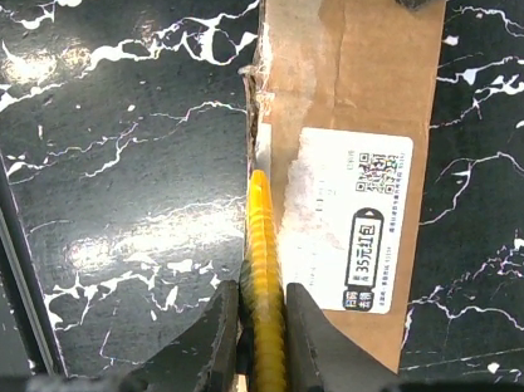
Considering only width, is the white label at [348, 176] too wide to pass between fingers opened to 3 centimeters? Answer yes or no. yes
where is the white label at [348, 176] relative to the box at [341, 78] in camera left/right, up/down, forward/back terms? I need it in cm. right: 0.4 centimeters, down: 3.8 centimeters, forward: 0.6 centimeters
